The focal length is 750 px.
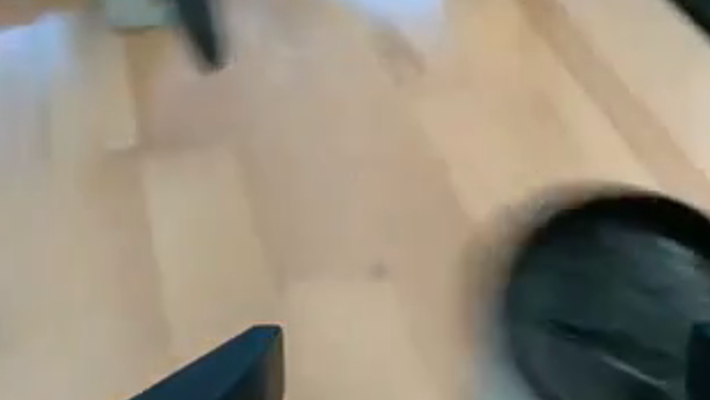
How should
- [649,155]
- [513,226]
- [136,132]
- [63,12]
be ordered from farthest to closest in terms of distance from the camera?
1. [63,12]
2. [136,132]
3. [649,155]
4. [513,226]

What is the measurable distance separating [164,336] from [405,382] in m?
0.103

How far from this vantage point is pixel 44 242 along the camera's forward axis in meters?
0.353

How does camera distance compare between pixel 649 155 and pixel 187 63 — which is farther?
pixel 187 63

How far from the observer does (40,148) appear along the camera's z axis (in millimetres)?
396

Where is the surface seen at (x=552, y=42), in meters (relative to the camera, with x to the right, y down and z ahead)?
(0.117, -0.093, 0.435)

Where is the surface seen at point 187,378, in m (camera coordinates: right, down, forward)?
(-0.019, 0.021, 0.088)

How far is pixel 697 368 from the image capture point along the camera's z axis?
3.83 inches

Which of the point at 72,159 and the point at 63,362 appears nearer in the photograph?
the point at 63,362

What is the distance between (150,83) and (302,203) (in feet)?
0.426

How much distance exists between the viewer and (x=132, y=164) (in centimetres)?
38.4

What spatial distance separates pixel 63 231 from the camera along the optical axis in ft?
1.171

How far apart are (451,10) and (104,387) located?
297 millimetres

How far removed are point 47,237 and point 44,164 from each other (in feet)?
0.167

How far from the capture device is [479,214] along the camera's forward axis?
1.144 ft

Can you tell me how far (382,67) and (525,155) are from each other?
10.2cm

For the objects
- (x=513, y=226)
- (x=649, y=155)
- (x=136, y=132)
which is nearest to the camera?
(x=513, y=226)

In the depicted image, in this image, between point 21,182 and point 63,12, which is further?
point 63,12

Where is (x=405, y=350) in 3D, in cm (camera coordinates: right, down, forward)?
(2.1, 6.2, 30.2)

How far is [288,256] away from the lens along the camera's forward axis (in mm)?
338

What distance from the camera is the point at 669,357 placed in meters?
0.129

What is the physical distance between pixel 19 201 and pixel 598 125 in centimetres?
29.3

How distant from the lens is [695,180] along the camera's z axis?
0.356 m
